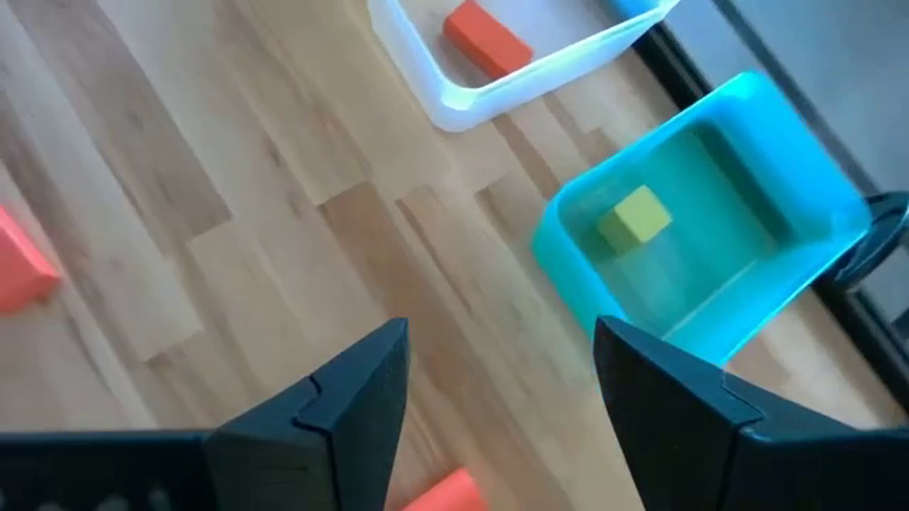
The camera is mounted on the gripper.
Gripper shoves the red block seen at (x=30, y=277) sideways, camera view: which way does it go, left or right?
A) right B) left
B) left

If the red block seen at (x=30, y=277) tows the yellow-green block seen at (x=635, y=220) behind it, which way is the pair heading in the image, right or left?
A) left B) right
A) left

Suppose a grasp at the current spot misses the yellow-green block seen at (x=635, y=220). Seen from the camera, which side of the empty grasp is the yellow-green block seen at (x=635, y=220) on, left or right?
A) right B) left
A) right

